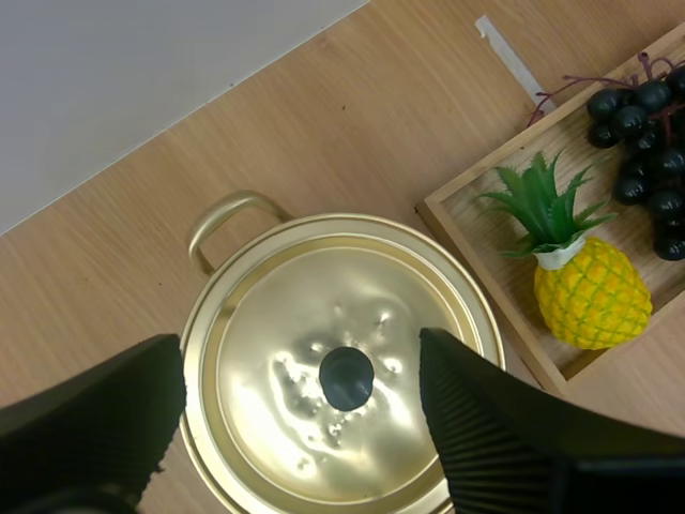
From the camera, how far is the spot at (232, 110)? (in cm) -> 30.1cm.
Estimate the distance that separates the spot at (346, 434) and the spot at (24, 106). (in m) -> 0.230m.
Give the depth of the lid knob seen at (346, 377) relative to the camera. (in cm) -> 18.9cm.
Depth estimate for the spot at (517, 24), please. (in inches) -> 12.6in.
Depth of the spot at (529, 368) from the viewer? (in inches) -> 11.7in.
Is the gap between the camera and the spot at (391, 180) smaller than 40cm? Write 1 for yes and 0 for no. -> 1
